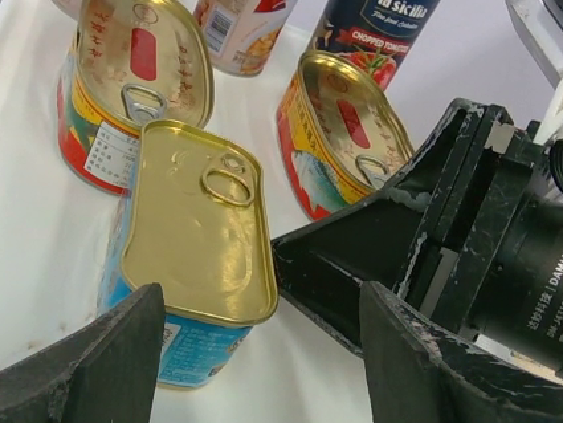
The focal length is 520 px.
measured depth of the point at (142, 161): 7.6 in
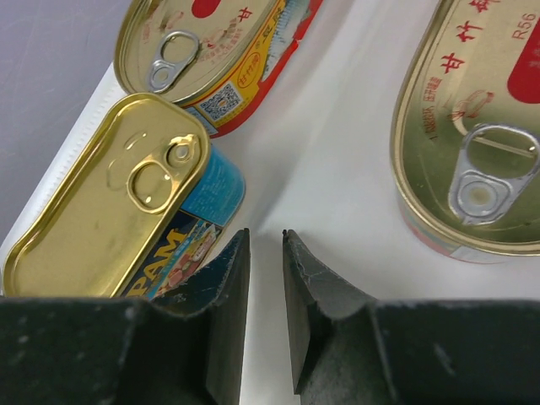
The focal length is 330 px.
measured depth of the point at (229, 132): 6.8 in
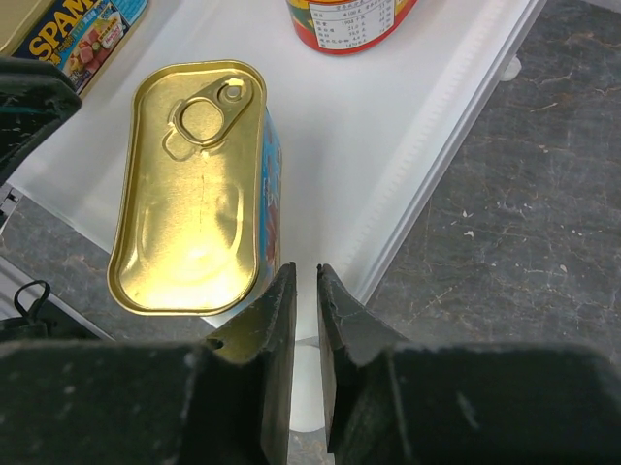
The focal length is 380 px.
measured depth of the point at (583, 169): 18.0 in
